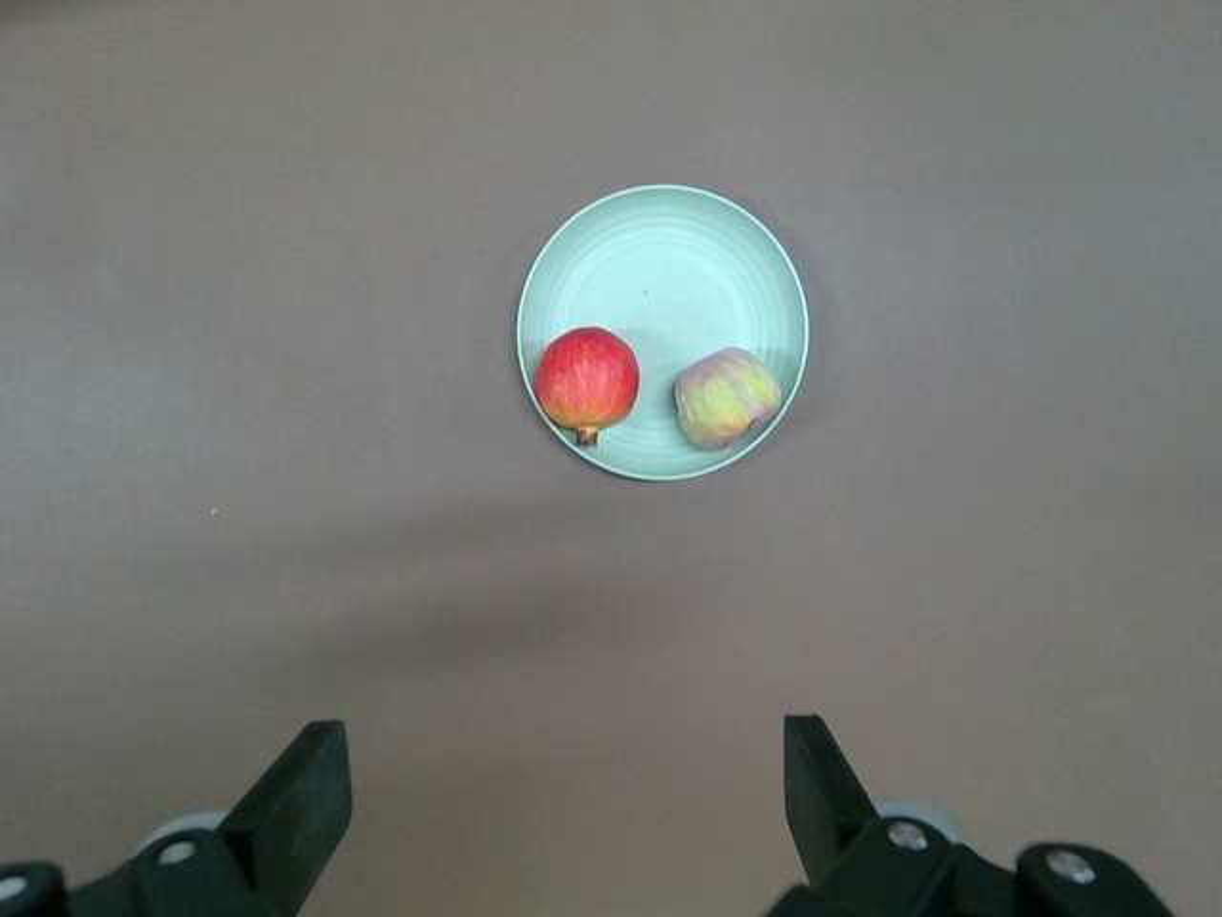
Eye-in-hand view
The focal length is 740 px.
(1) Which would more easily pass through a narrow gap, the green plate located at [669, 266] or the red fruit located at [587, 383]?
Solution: the red fruit
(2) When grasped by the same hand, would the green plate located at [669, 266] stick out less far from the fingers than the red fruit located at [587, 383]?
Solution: no
